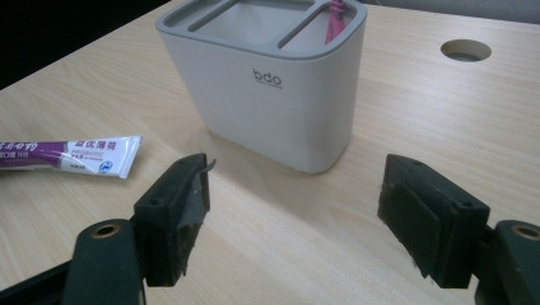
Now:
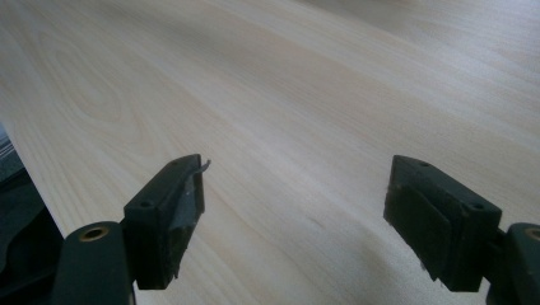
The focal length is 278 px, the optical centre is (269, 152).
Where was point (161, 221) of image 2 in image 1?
on the gripper
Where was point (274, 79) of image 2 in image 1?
[197, 289]
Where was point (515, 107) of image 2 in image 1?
out of view
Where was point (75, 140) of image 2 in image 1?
out of view
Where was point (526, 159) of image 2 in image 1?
out of view
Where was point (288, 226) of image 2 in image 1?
out of view
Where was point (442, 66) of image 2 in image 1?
[355, 273]
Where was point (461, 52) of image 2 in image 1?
[372, 254]
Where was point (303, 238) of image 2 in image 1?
out of view
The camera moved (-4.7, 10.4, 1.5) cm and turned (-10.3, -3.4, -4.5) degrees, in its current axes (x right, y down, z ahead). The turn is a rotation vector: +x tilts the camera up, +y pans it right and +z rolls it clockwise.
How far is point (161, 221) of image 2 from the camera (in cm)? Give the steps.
Same point in image 1: it moves with the camera, so can't triangulate
Depth by eye ≈ 6.5 cm
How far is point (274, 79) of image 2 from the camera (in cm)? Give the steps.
Same point in image 1: (197, 289)
Lens distortion: small
Without the rotation = (197, 289) rotated by (10.3, 3.4, 4.5) degrees = (211, 225)
Shift in y = 225 - 79 = 146 px
Pixels from centre = 225 - 152 = 73 px
Depth = (focal length · move down - pixels from centre · move ahead) / shift = (278 · 10.4 - 73 · 1.5) / 146 = (2891.2 - 109.5) / 146 = 2781.7 / 146 = 19.1 cm
